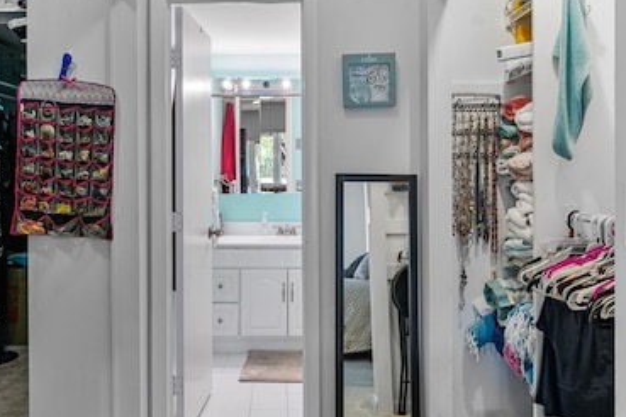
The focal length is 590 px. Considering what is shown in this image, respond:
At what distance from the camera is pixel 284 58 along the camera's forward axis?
484 centimetres

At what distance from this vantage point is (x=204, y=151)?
131 inches

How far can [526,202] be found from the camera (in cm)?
255

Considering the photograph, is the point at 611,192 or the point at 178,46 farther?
the point at 178,46

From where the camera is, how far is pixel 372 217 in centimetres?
263

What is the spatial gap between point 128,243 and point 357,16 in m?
1.42

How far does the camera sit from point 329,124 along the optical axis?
2.64 m

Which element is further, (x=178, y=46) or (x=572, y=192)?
(x=178, y=46)

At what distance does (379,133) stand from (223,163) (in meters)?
2.41

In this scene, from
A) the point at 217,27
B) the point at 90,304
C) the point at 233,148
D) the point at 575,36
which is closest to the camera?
the point at 575,36

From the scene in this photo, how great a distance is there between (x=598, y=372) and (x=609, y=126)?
2.84 feet

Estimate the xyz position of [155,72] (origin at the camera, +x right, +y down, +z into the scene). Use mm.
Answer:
(-699, -605, 2534)

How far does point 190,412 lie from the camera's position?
296 cm

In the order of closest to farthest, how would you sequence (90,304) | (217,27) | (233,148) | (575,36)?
(575,36) < (90,304) < (217,27) < (233,148)

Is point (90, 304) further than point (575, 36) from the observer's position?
Yes

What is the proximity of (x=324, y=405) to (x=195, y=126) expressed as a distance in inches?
61.2

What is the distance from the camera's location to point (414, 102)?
2.65 metres

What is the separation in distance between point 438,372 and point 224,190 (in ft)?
8.99

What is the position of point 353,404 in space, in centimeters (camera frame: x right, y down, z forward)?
(17, 85, 261)

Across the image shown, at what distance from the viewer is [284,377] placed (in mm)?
3875

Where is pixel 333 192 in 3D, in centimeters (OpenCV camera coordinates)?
(9, -7, 265)

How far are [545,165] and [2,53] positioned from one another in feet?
12.9

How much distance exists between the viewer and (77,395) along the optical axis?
2.46 meters
